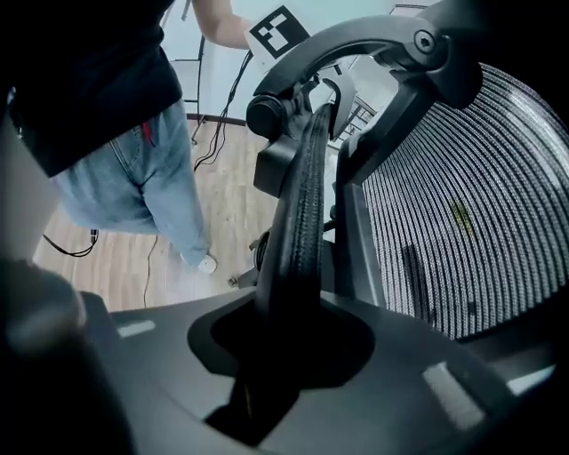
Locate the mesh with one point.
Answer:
[453, 232]

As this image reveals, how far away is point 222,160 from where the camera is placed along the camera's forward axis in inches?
49.31

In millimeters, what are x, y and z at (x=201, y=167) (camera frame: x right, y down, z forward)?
(-817, -560, 1134)

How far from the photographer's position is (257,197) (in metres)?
1.226

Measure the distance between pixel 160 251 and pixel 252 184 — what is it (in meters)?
0.973

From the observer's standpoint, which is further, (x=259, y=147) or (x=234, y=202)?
(x=259, y=147)

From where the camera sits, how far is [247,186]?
123.8 centimetres

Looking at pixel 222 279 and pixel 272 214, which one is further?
pixel 272 214

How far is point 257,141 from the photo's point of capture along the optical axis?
61.23 inches

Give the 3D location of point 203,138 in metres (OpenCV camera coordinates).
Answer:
(-0.964, -1.022, 1.279)

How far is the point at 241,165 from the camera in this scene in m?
1.309

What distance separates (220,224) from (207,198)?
270 mm

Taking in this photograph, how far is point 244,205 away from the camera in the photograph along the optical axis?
1.149m

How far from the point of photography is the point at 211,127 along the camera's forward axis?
1.390m

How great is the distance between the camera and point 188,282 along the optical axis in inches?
30.03

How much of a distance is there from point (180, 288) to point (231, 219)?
2.091ft

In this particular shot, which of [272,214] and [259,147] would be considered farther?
[259,147]

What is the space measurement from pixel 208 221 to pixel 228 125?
4.734ft
